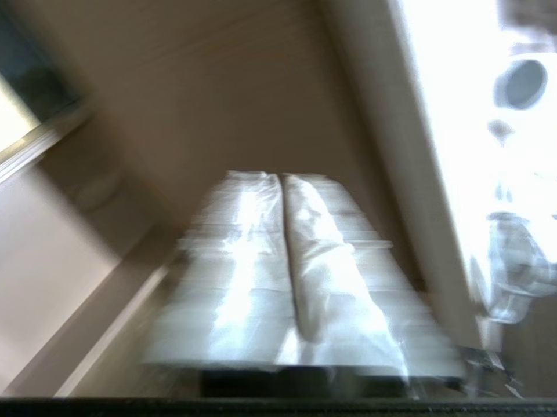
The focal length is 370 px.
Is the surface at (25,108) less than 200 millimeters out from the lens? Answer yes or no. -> no
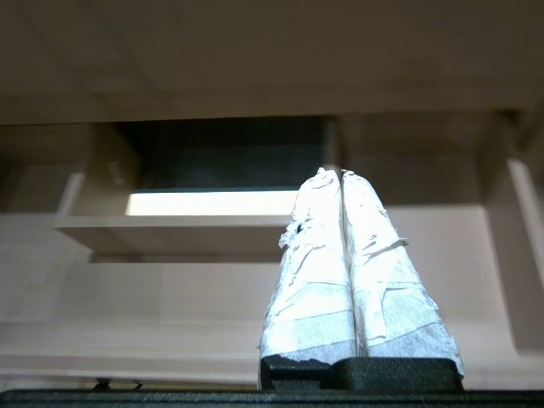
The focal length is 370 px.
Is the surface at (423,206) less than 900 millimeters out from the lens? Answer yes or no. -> yes
